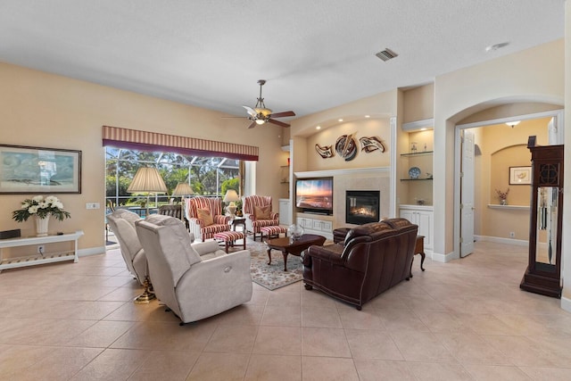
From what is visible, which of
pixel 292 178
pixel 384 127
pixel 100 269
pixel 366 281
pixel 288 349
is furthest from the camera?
pixel 292 178

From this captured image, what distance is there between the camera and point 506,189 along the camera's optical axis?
241 inches

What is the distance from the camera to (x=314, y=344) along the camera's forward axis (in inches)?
85.0

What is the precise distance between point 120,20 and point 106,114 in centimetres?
264

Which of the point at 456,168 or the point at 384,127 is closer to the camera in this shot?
the point at 456,168

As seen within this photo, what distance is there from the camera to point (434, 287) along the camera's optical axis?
11.2ft

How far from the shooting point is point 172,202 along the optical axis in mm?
7320

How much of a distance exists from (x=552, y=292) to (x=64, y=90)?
8.11m

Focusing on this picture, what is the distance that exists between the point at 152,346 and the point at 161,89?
473cm

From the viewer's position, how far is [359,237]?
2.68 meters

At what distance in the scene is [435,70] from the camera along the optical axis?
4.33 meters

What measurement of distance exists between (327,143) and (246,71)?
3410 mm

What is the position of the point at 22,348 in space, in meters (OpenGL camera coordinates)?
(-2.19, -1.32, -2.09)

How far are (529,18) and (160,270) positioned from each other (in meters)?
5.02

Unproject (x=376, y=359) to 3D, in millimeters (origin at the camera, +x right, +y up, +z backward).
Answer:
(724, -1335, -1981)

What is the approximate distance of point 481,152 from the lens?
20.7ft

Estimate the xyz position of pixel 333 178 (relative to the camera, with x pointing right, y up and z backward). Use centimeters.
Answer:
(125, 30, -656)

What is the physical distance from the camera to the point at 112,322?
250cm

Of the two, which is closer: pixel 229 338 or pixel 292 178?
pixel 229 338

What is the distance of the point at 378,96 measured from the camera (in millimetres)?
5422

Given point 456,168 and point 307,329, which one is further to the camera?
point 456,168

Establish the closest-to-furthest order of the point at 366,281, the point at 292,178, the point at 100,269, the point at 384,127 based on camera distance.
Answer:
the point at 366,281 < the point at 100,269 < the point at 384,127 < the point at 292,178

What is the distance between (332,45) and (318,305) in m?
3.44
